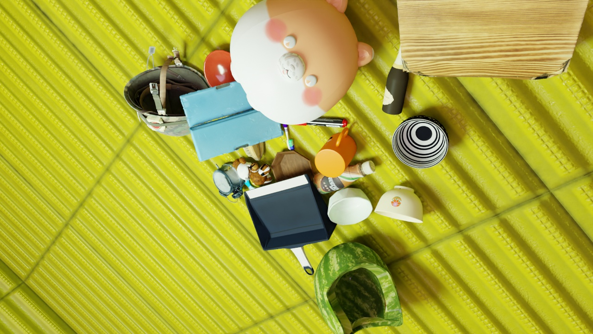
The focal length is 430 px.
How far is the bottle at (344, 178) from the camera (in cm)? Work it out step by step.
Edge pixels: (314, 183), (375, 168)
True size across the view ≈ 16.2 cm
Size in pixels = √((375 − 314)² + (183 − 168)²) = 63 px
Distance from the camera = focal length × true size / size in pixels = 430 × 16.2 / 63 = 110.6 cm
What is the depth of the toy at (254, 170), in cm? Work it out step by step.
Edge pixels: (233, 166), (272, 178)
True size across the view ≈ 11.7 cm
Size in pixels = √((272 − 233)² + (178 − 166)²) = 41 px
Distance from the camera = focal length × true size / size in pixels = 430 × 11.7 / 41 = 122.7 cm
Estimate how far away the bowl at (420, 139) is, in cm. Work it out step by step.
Edge pixels: (391, 141), (449, 142)
True size across the view ≈ 12.9 cm
Size in pixels = √((449 − 391)² + (142 − 141)²) = 58 px
Distance from the camera = focal length × true size / size in pixels = 430 × 12.9 / 58 = 95.6 cm
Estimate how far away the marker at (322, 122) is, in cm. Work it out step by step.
Edge pixels: (297, 124), (346, 126)
True size across the view ≈ 12.5 cm
Size in pixels = √((346 − 297)² + (126 − 124)²) = 49 px
Distance from the camera = focal length × true size / size in pixels = 430 × 12.5 / 49 = 109.7 cm
